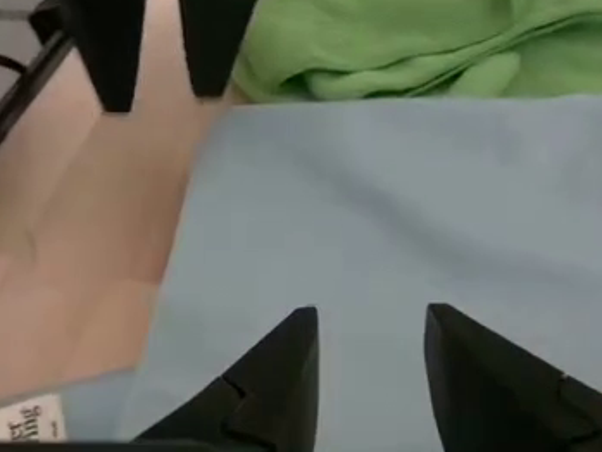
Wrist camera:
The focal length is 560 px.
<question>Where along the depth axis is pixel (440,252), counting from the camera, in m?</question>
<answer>0.213 metres.</answer>
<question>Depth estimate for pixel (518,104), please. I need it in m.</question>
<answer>0.248 metres.</answer>
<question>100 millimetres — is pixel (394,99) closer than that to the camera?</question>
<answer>No.</answer>
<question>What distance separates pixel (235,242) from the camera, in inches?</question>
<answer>8.8 inches.</answer>
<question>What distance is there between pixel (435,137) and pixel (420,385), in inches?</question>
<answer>4.4 inches.</answer>
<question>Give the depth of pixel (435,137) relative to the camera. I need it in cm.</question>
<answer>24.1 centimetres.</answer>
